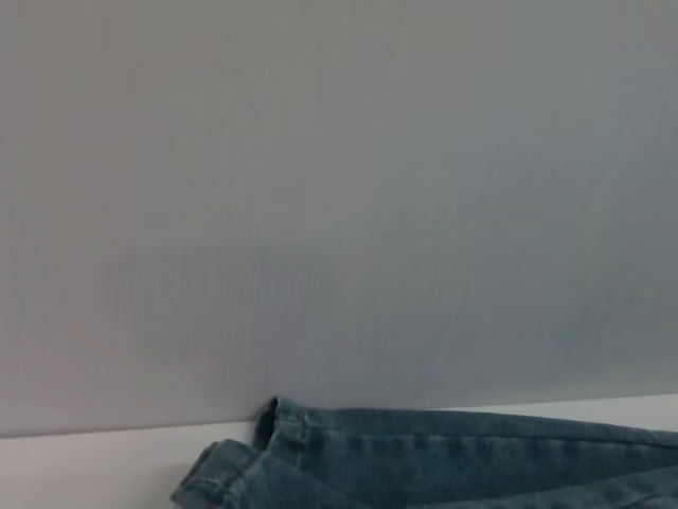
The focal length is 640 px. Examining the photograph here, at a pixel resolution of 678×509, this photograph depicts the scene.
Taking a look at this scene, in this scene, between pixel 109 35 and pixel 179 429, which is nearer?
pixel 109 35

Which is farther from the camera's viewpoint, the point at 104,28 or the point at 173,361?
the point at 173,361

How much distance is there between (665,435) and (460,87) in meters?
0.271

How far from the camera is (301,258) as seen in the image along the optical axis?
27.6 cm

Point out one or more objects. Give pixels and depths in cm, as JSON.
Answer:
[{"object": "flat hem", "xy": [317, 435], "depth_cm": 35.1}]

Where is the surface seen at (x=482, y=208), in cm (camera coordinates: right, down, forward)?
(6.5, -2.1, 27.9)

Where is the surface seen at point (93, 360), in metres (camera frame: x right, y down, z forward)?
(-0.107, 0.046, 0.291)

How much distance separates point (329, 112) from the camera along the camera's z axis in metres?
0.235

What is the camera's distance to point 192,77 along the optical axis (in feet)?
0.712

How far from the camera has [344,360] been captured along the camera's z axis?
1.074 ft

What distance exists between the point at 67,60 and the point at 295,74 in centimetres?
7.3

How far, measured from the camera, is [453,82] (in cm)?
23.7

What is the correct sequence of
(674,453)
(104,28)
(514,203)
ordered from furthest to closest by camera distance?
(674,453) > (514,203) > (104,28)

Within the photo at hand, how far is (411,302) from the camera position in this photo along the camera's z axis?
30.9 cm

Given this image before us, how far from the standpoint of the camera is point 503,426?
376 mm

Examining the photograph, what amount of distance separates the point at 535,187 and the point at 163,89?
0.157 m

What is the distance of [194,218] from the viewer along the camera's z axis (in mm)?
253

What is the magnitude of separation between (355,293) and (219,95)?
0.376ft
